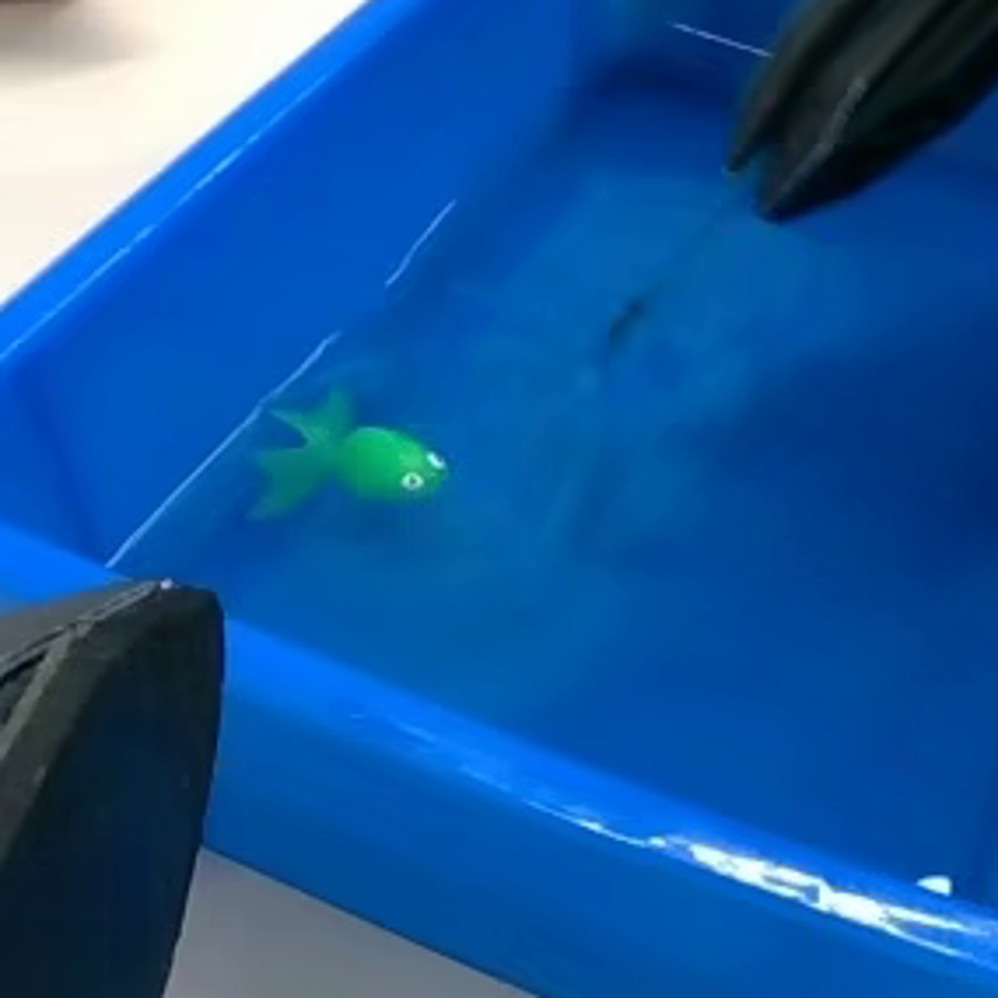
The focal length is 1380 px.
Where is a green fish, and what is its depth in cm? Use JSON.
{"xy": [379, 460], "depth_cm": 28.1}
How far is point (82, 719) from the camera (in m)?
0.07
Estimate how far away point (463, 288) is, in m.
0.32
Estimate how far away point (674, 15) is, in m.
0.36
